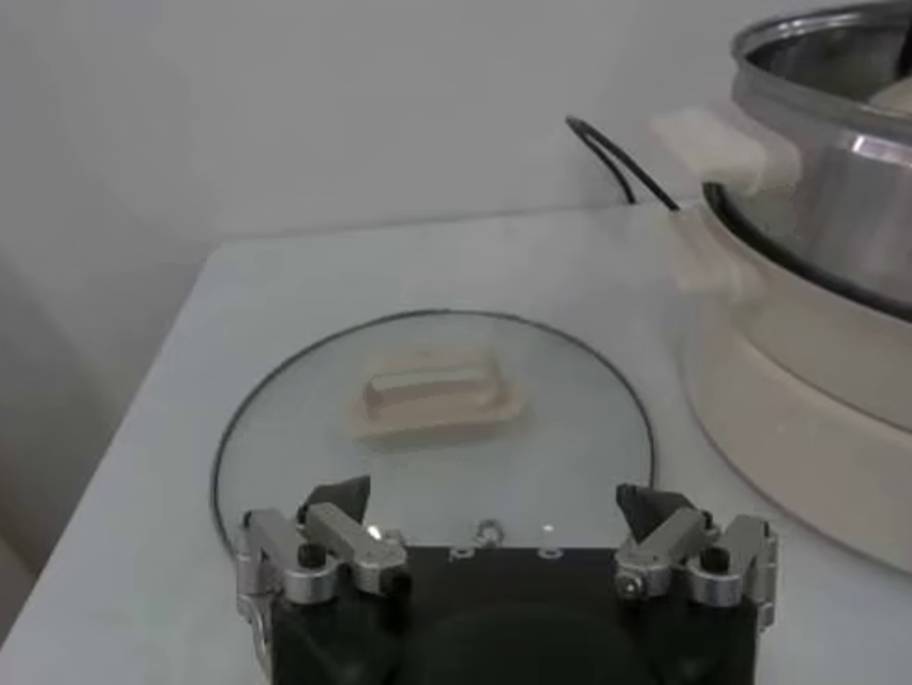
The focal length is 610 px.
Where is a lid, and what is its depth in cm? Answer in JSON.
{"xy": [462, 404], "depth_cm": 36.7}
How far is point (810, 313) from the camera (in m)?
0.272
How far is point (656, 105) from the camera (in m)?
0.589
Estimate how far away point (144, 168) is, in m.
0.579
